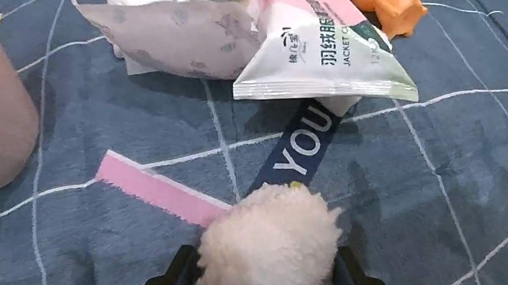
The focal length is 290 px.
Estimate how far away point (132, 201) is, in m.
0.144
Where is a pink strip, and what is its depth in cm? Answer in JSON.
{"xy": [157, 190], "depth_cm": 14.8}
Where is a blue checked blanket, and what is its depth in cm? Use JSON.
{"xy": [481, 178], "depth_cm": 17.2}
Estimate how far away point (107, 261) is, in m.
0.130
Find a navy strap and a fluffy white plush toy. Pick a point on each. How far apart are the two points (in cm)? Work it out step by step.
Navy strap: at (303, 150), depth ≈ 16.8 cm
Fluffy white plush toy: at (265, 272), depth ≈ 10.5 cm
Offset in the image plane ≈ 5.6 cm
Depth offset = 16.8 - 10.5 = 6.3 cm
Distance = √(offset in the image plane² + depth offset²) = √(5.6² + 6.3²) = 8.4 cm
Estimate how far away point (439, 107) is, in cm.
19.1
